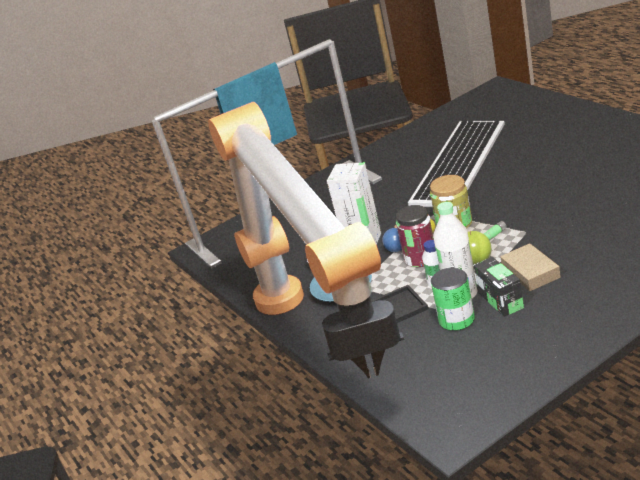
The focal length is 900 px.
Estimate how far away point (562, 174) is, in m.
2.24
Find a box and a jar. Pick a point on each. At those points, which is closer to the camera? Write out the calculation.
Box: at (498, 286), depth ≈ 179.8 cm
Jar: at (413, 233), depth ≈ 199.2 cm
Depths: 179.8 < 199.2
Answer: box
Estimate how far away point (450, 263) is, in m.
1.85
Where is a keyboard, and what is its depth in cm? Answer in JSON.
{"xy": [460, 156], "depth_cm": 240.4}
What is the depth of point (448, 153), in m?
2.43
